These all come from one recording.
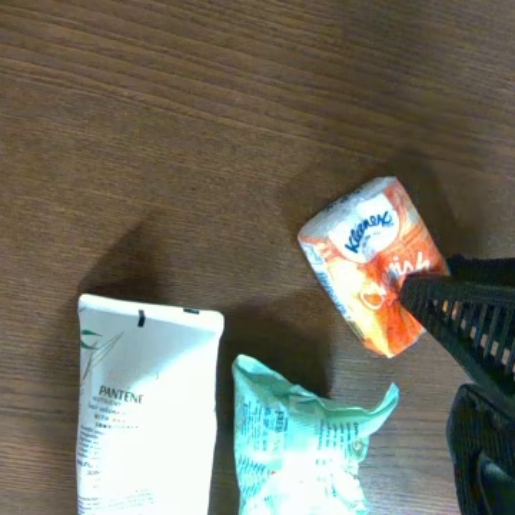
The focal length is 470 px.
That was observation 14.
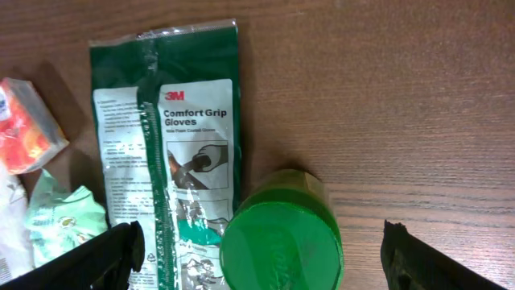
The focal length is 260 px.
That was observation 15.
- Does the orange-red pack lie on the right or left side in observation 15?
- left
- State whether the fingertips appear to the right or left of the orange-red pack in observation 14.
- left
